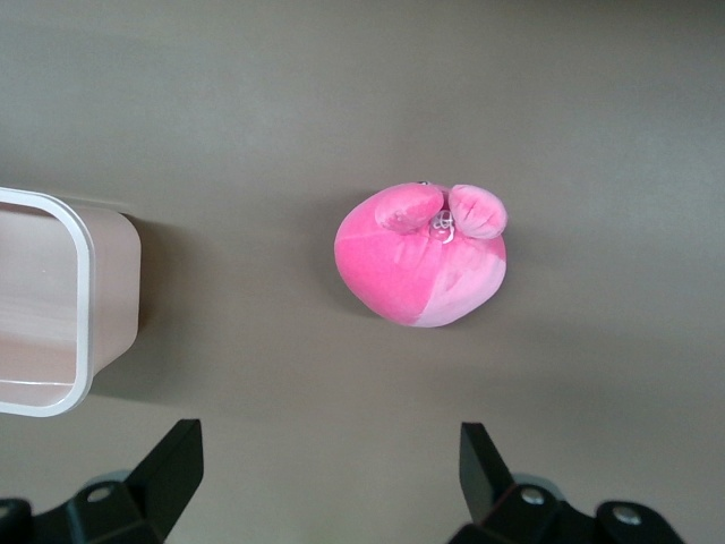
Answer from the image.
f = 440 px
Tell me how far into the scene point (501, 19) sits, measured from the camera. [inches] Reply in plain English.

The distance between the lens and point (501, 19) is 19.7 in.

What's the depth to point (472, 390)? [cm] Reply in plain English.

The range from the camera to point (472, 390) is 57.7 cm.

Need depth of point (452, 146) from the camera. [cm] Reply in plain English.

The distance from the camera to point (452, 146) is 52.7 cm.

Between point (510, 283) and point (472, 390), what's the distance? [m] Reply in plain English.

Point (472, 390) lies at a distance from point (510, 283) of about 0.149 m.

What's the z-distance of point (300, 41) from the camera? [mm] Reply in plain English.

From the viewpoint of this photo, point (300, 41) is 518 mm away.

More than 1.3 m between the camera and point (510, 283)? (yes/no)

No.

